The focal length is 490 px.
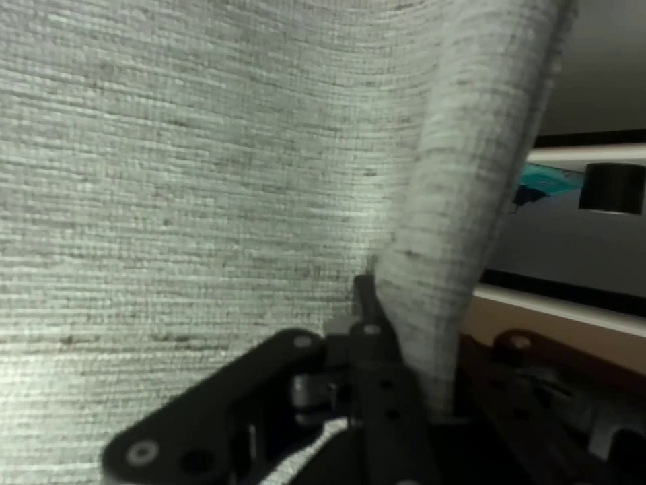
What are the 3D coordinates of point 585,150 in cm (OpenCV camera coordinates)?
(56.2, -19.8, 111.5)

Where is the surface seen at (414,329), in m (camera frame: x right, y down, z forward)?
(0.023, 0.022, 0.126)

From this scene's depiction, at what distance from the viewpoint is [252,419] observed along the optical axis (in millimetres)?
99

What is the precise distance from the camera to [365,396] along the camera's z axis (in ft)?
0.313

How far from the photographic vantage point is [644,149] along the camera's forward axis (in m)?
1.019

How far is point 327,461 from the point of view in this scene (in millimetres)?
87

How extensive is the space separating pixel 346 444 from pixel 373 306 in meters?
0.057

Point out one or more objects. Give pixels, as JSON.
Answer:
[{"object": "curtain", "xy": [154, 203]}]

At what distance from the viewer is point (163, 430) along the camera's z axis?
0.088m

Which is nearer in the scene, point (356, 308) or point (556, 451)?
point (556, 451)

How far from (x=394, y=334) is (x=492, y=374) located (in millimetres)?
29

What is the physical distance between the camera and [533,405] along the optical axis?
95mm

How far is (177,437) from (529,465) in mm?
58

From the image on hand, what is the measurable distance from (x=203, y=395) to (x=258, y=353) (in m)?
0.019

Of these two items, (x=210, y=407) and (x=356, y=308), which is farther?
(x=356, y=308)

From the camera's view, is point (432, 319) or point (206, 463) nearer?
point (206, 463)

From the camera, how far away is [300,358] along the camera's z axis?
0.372 feet

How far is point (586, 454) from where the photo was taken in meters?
0.081
